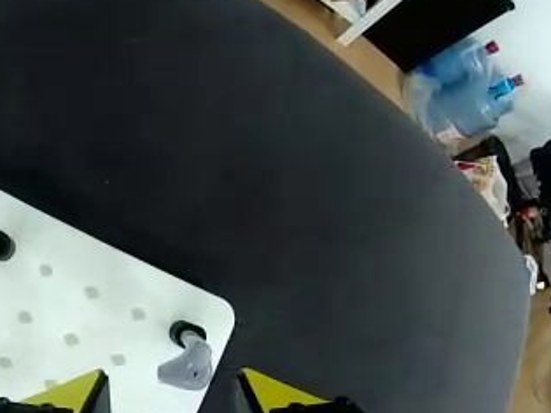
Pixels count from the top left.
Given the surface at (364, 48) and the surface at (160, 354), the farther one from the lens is the surface at (364, 48).
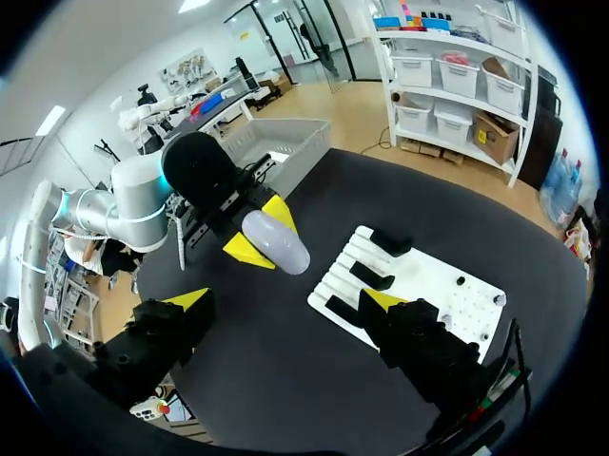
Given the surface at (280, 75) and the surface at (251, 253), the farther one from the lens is the surface at (280, 75).
